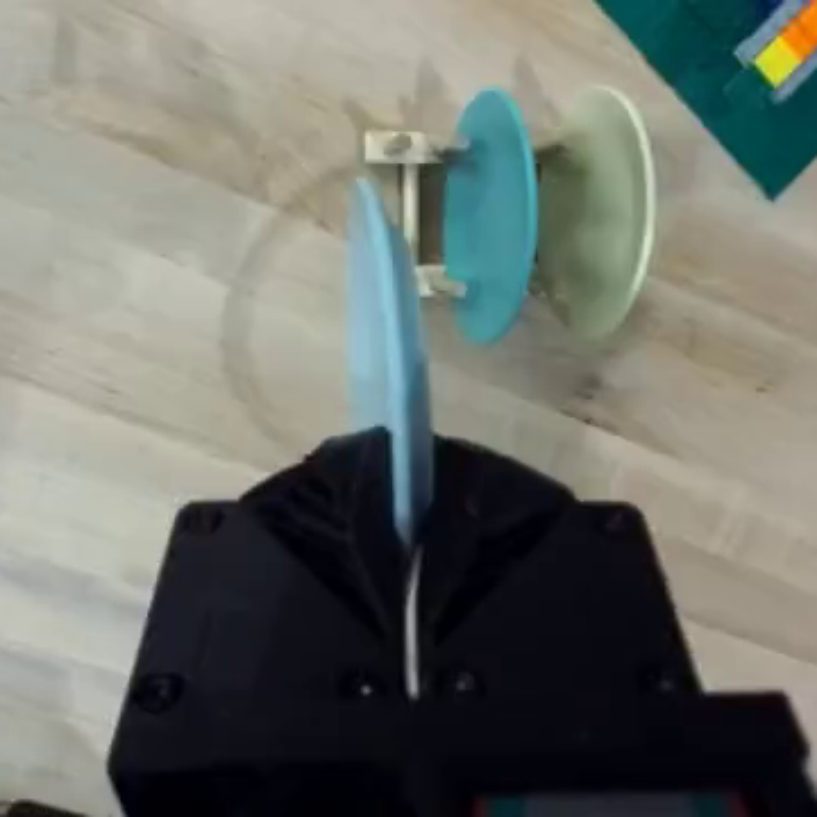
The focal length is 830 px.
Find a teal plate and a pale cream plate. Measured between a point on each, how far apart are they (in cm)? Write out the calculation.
Teal plate: pixel (495, 209), depth: about 36.5 cm
Pale cream plate: pixel (602, 207), depth: about 37.8 cm
Gap in the image plane: about 5.0 cm
Depth gap = 37.8 - 36.5 = 1.3 cm
Total distance = sqrt(gap in the image plane^2 + depth gap^2) = sqrt(5.0^2 + 1.3^2) = 5.2 cm
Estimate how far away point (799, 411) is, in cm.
49.0
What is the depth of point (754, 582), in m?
0.51
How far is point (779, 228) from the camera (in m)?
0.46
